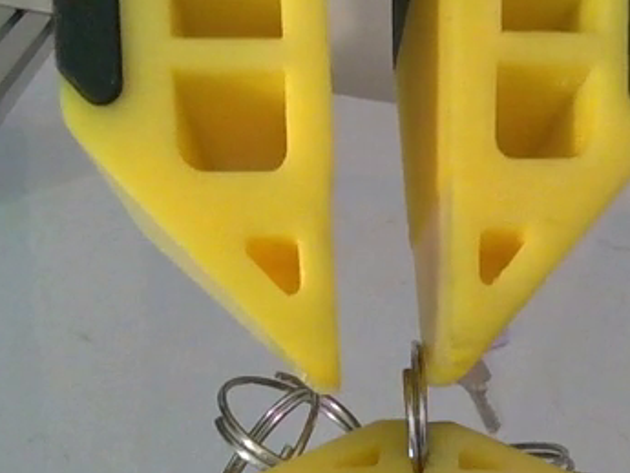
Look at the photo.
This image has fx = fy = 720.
Operator: What's the depth of pixel (375,225) in this frame?
A) 0.185 meters
B) 0.301 meters
C) 0.795 meters
D) 0.489 meters
Robot: D
Operator: Let me know how far beyond pixel (446,196) pixel (609,267) sits along the viewing direction.
A) 0.196 meters
B) 0.421 meters
Robot: B
Operator: Tell me how far it is between pixel (105,249) and pixel (267,88).
A) 0.371 meters
B) 0.624 meters
Robot: A
Operator: What depth would a depth sensor at the camera report for pixel (262,163)?
A) 0.048 meters
B) 0.155 meters
C) 0.027 meters
D) 0.086 meters
Robot: D
Operator: What distance separates pixel (262,163) from pixel (375,225)?
A) 0.672 meters
B) 1.112 meters
C) 0.406 meters
Robot: C
Operator: Pixel (373,181) to pixel (609,267), how far?
A) 0.384 meters
B) 0.183 meters
Robot: B
Operator: Depth estimate for pixel (267,88), please.
A) 0.038 meters
B) 0.073 meters
C) 0.139 meters
Robot: B
Operator: Is pixel (105,249) less than 0.76 meters from the camera?
A) Yes
B) No
Robot: A
